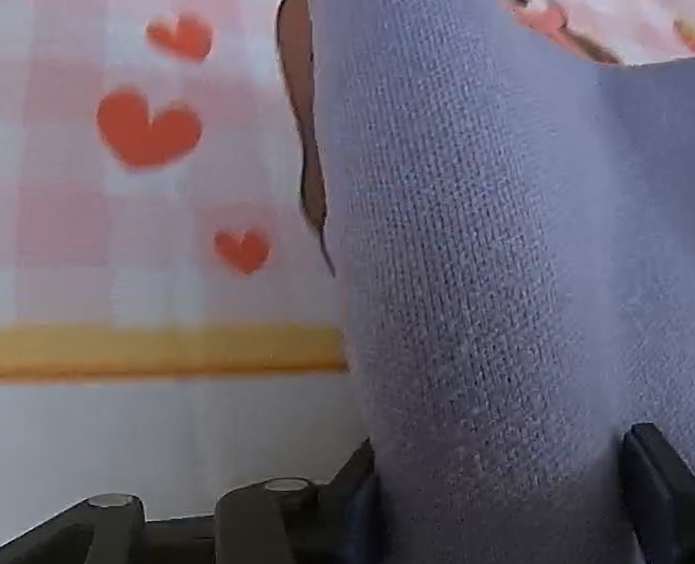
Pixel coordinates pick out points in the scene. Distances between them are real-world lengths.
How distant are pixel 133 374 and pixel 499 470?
10.9 centimetres

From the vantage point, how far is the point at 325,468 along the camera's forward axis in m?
0.20

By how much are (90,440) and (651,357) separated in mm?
128

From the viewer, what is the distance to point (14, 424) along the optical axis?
0.18 m

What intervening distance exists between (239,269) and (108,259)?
38 mm

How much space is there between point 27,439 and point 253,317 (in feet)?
0.24

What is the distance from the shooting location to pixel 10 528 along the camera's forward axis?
0.16 meters

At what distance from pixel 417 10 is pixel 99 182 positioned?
0.12 metres

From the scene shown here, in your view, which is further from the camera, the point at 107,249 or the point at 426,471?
the point at 107,249

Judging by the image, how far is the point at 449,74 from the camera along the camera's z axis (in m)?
0.14

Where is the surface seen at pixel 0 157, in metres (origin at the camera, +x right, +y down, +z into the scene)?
(-0.102, -0.034, 0.218)

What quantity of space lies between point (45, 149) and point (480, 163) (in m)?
0.15

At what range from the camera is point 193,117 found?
25.5cm

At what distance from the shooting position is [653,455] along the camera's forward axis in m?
0.12

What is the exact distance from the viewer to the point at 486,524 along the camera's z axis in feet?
0.39

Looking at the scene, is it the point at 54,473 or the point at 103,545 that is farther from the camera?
the point at 54,473

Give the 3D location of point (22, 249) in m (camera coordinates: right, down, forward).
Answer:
(-0.088, -0.008, 0.205)

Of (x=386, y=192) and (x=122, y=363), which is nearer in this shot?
(x=386, y=192)

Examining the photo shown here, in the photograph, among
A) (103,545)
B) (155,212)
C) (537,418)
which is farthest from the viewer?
(155,212)

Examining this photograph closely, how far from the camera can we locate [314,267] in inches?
9.44

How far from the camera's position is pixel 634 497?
11.9cm

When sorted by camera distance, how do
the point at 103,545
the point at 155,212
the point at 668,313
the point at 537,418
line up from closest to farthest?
the point at 103,545 < the point at 537,418 < the point at 668,313 < the point at 155,212

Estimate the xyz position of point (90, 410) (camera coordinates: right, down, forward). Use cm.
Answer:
(-6.3, 3.1, 18.8)
